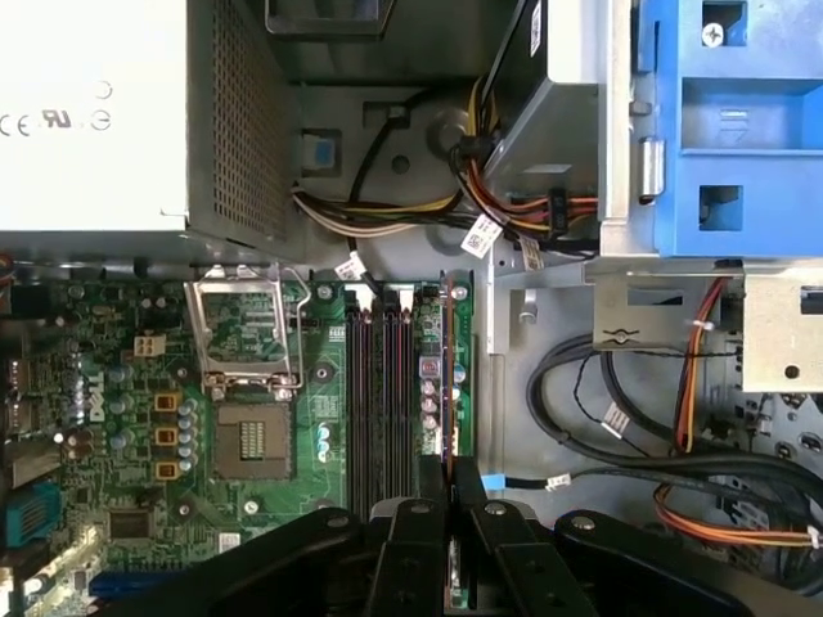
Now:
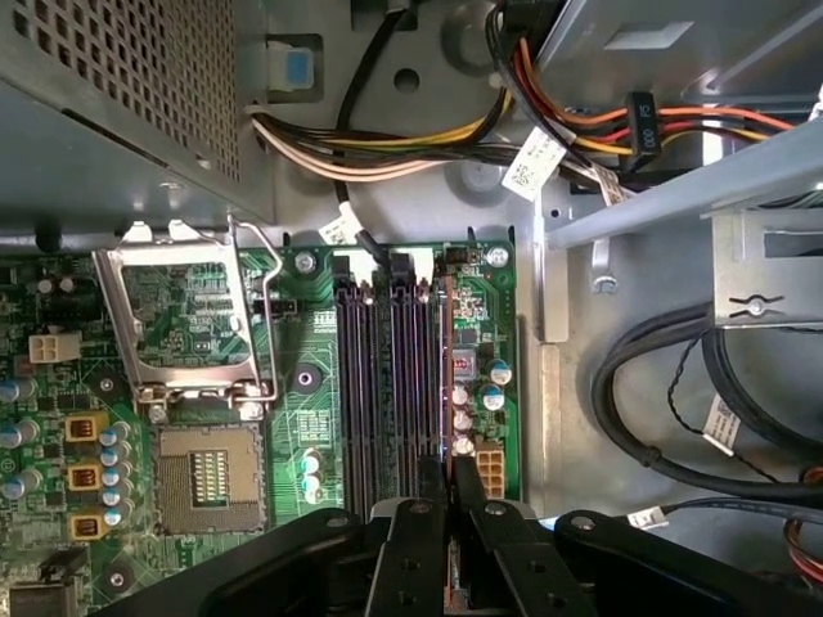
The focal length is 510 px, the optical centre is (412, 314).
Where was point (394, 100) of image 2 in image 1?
[391, 178]
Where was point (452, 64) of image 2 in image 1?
[433, 153]
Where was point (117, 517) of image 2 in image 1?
[188, 465]
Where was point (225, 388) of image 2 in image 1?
[266, 378]
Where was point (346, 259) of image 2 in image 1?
[354, 292]
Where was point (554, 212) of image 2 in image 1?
[502, 262]
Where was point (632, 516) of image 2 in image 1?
[550, 479]
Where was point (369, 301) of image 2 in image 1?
[369, 321]
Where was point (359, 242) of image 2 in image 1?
[362, 279]
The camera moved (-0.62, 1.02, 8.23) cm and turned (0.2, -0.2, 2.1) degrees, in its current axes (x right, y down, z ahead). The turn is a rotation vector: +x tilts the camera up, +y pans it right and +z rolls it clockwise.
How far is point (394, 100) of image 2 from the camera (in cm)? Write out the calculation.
Match in image 1: (391, 178)
Lens distortion: small
Without the rotation = (391, 178) rotated by (-0.2, 0.2, -2.1) degrees = (388, 181)
Parallax in y = 181 − 100 = 81 px
Pixels from centre = 181 − 314 = -133 px
Depth = (focal length × move down − pixels from centre × move ahead) / parallax = (510 × 1.02 − (-133) × 8.23) / 81 = (520.2 − (-1094.59)) / 81 = 1614.79 / 81 = 19.9 cm
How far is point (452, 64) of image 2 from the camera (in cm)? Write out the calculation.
Match in image 1: (433, 153)
Lens distortion: small
Without the rotation = (433, 153) rotated by (-0.2, 0.2, -2.1) degrees = (429, 154)
Parallax in y = 154 − 64 = 90 px
Pixels from centre = 154 − 314 = -160 px
Depth = (focal length × move down − pixels from centre × move ahead) / parallax = (510 × 1.02 − (-160) × 8.23) / 90 = (520.2 − (-1316.8)) / 90 = 1837 / 90 = 20.4 cm
